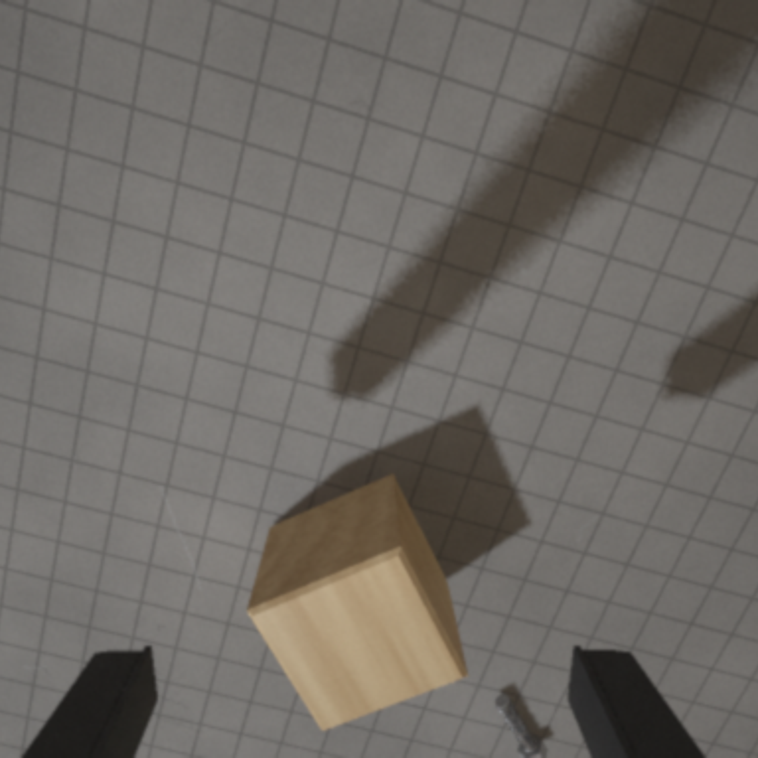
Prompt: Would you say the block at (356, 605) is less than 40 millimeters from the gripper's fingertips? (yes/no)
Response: yes

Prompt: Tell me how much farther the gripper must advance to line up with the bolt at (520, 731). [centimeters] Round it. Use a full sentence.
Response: Along the tool axis, the bolt at (520, 731) sits beyond the tool tip by 5 centimeters.

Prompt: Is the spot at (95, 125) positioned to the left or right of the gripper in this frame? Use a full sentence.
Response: Horizontally, the spot at (95, 125) is offset from the gripper to the left.

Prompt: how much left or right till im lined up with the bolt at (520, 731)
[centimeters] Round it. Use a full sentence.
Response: Relative to the jaws, the side-to-side position of the bolt at (520, 731) is 4 centimeters to the right.

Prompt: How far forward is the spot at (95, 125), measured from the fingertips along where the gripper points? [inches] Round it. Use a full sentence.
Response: The spot at (95, 125) lies ahead of the gripper tips, along the gripper axis, by 2 inches.

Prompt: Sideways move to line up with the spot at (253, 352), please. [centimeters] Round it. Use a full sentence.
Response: The side-to-side move that centers the gripper on the spot at (253, 352) is 2 centimeters to the left.

